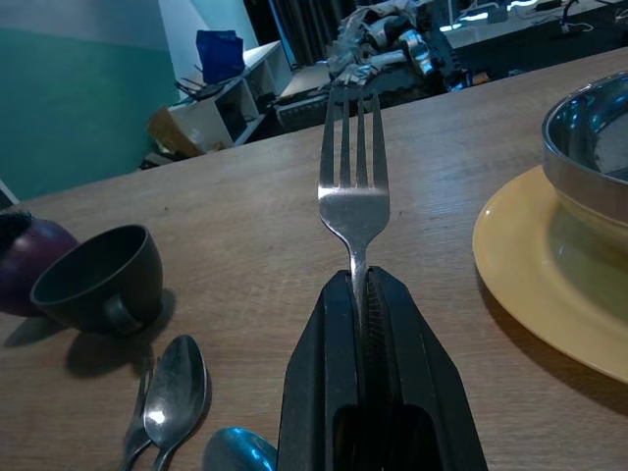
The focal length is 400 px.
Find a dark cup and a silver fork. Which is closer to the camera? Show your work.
Dark cup: pixel (101, 288), depth ≈ 26.1 cm
Silver fork: pixel (354, 208), depth ≈ 12.7 cm
Depths: 12.7 < 26.1
Closer to the camera: silver fork
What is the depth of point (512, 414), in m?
0.169
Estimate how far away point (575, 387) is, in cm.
17.1
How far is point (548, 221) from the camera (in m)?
0.244
